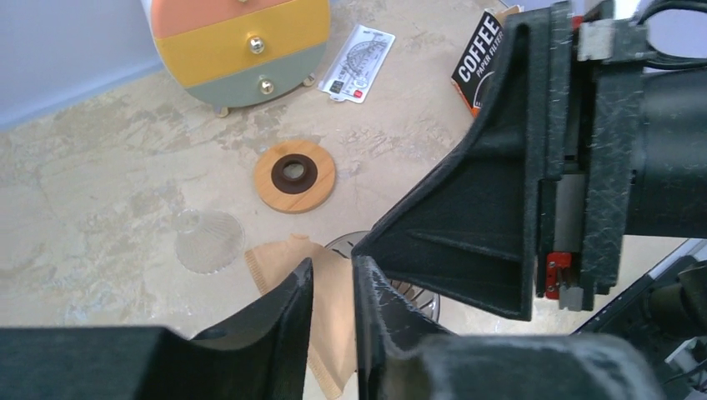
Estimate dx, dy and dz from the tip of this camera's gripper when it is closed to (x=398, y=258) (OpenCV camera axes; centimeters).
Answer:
(2.5, -0.1, 1.0)

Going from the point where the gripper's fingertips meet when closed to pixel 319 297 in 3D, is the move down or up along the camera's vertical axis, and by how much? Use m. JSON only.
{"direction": "down", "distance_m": 0.045}

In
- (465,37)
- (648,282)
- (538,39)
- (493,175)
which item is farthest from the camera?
(465,37)

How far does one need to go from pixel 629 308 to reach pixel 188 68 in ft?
2.164

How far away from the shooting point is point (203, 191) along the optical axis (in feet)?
1.733

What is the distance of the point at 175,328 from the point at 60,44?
457mm

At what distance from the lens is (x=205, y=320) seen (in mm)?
455

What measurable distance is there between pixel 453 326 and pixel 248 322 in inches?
16.92

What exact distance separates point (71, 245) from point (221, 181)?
216 millimetres

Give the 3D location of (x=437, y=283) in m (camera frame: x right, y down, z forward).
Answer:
(0.033, 0.034, 0.151)

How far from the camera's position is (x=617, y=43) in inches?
3.51

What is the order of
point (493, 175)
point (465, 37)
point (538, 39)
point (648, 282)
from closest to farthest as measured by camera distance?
point (538, 39), point (493, 175), point (648, 282), point (465, 37)

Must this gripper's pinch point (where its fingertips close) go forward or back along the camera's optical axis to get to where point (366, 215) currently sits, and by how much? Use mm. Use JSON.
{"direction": "forward", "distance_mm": 374}

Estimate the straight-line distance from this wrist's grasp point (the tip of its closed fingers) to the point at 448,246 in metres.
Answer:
0.045

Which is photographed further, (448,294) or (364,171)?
(364,171)

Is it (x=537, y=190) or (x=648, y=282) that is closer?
(x=537, y=190)

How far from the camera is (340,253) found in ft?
0.985

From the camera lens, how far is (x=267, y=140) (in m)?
0.568

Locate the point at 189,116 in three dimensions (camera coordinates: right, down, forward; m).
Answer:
(-0.276, -0.142, 0.582)

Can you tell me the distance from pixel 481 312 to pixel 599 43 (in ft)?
1.426

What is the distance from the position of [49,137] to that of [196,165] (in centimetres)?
24.3

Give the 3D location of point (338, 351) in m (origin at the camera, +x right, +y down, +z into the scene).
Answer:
(-0.014, 0.105, 0.254)

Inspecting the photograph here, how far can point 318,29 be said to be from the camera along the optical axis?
1.667ft

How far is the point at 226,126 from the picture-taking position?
0.576m

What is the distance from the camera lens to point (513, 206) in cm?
12.8

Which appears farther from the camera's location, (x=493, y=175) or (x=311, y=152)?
(x=311, y=152)

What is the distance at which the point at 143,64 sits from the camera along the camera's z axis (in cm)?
62.0
